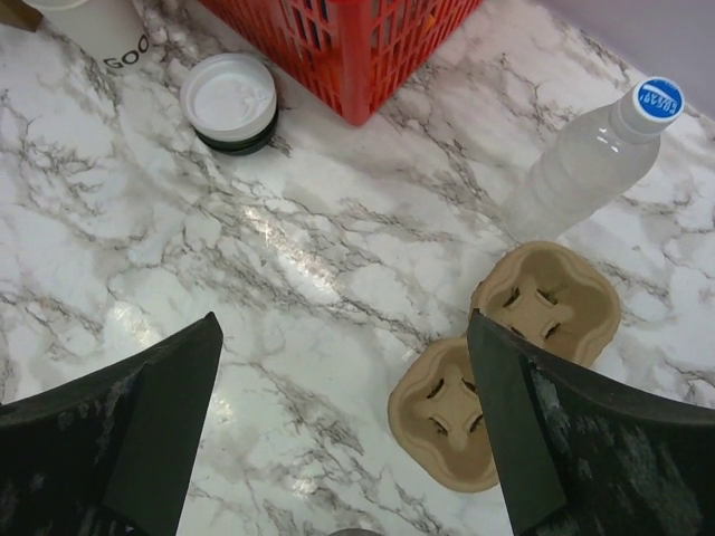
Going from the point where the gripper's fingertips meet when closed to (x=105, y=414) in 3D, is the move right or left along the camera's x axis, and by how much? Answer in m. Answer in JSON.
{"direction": "left", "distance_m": 0.043}

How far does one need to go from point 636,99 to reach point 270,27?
308 mm

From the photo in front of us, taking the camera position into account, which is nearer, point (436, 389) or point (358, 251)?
point (436, 389)

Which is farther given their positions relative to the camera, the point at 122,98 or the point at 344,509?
the point at 122,98

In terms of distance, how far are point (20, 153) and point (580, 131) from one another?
0.56 metres

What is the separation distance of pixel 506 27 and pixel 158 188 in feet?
1.40

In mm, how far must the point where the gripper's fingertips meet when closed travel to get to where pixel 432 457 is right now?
236

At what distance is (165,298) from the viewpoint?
1.452ft

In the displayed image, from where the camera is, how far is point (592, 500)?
0.07 metres

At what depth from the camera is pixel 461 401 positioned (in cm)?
38.6

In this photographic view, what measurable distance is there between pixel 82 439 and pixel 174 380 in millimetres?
37

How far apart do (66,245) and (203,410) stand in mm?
420

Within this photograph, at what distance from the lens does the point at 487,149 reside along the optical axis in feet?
1.53

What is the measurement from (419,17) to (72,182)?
395mm

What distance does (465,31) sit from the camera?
494mm

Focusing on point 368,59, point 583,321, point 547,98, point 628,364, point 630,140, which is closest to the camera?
point 630,140

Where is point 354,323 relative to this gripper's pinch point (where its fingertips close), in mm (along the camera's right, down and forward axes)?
(0, 32, 283)

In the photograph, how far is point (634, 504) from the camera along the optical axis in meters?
0.06

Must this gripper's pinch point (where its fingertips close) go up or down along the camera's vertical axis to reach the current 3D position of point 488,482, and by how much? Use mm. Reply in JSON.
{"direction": "down", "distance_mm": 144}

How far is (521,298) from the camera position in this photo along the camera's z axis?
0.40 meters

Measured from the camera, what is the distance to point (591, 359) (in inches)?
13.82

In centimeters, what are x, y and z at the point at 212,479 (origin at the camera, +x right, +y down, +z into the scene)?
(-13.8, 19.6, 40.7)

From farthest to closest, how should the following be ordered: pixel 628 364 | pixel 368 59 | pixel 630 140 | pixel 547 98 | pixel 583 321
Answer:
pixel 547 98 → pixel 628 364 → pixel 583 321 → pixel 368 59 → pixel 630 140

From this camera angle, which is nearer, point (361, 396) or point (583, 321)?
point (583, 321)

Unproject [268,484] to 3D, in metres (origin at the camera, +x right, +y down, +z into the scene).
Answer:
(-0.085, 0.199, 0.405)

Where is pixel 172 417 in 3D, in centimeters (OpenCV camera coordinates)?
(-4.8, 3.8, 11.1)

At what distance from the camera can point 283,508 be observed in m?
0.40
